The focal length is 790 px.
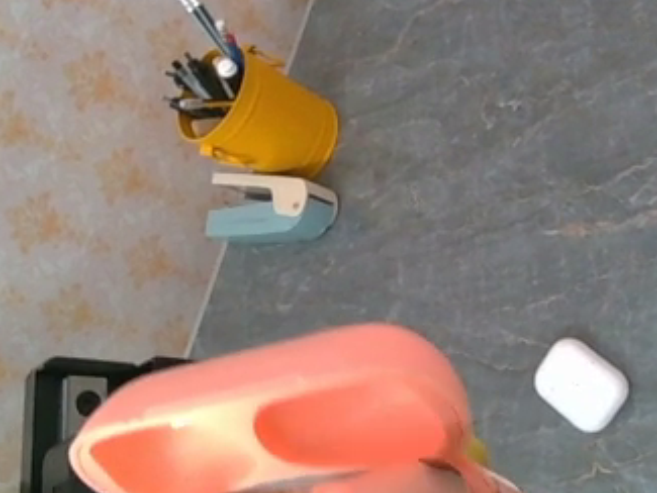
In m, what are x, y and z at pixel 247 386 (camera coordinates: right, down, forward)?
(-0.010, 0.018, 0.102)

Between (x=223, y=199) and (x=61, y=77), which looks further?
(x=223, y=199)

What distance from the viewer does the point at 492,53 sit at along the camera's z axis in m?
0.644

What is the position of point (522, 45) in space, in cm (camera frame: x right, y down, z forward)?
(15.6, -16.2, 62.3)

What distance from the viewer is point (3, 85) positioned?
72.7 cm

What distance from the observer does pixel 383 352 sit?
99mm

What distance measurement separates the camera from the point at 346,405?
103mm

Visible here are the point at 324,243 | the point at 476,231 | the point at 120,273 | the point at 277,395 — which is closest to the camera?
the point at 277,395

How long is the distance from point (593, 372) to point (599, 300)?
56 mm

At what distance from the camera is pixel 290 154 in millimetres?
723

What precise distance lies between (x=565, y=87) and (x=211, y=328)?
16.10 inches

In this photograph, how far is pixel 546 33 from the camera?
0.610 meters

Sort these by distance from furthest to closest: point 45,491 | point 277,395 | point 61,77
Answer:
point 61,77 > point 45,491 > point 277,395

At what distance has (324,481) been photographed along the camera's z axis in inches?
4.29

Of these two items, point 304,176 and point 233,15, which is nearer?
point 304,176

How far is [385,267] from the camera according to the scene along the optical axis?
2.141 ft

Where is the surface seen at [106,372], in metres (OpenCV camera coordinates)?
(-0.051, 0.029, 0.189)

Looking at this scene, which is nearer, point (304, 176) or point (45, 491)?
point (45, 491)

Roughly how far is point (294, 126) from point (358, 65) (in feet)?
0.324

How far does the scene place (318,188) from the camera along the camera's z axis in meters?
0.701

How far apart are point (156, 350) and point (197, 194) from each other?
172 millimetres

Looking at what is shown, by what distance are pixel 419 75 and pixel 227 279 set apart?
0.902 ft

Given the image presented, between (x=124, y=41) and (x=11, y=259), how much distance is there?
23.5cm
